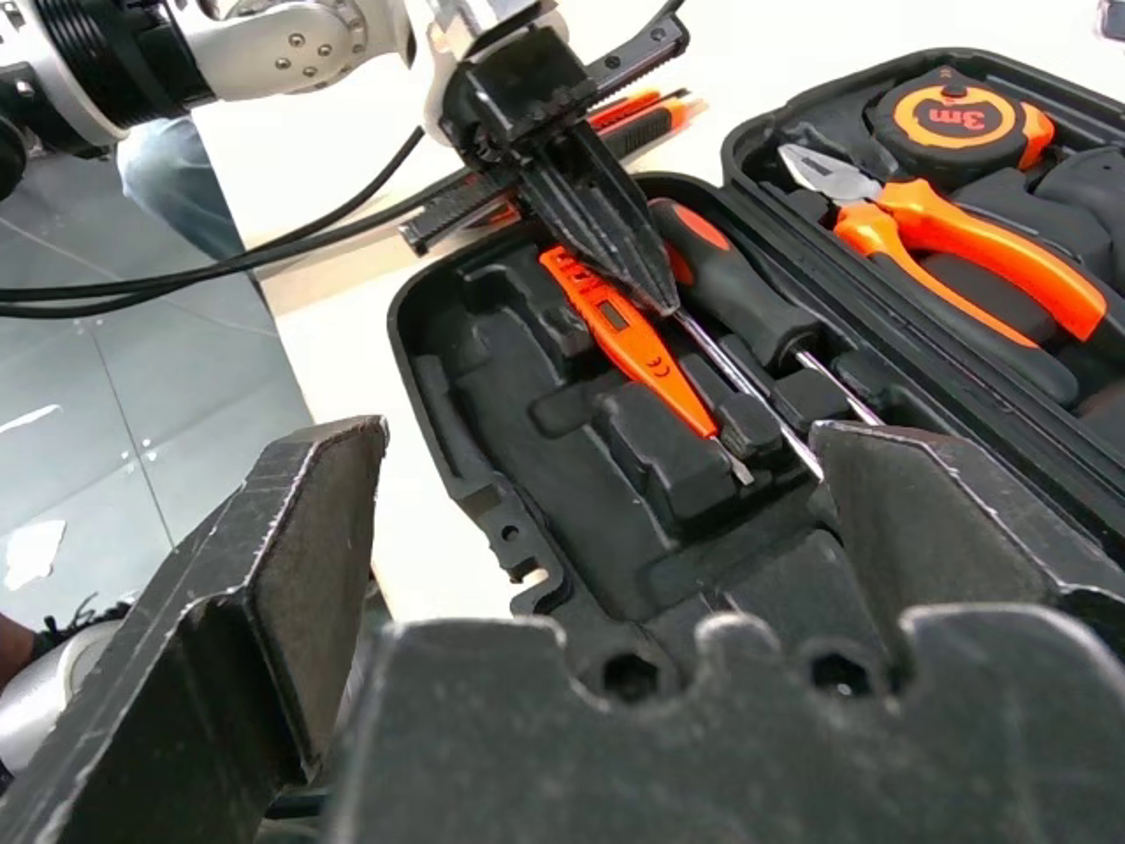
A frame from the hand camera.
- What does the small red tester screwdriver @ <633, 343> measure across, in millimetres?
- 18 millimetres
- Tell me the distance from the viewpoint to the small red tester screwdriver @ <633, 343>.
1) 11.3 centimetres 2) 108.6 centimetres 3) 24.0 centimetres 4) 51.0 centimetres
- 3
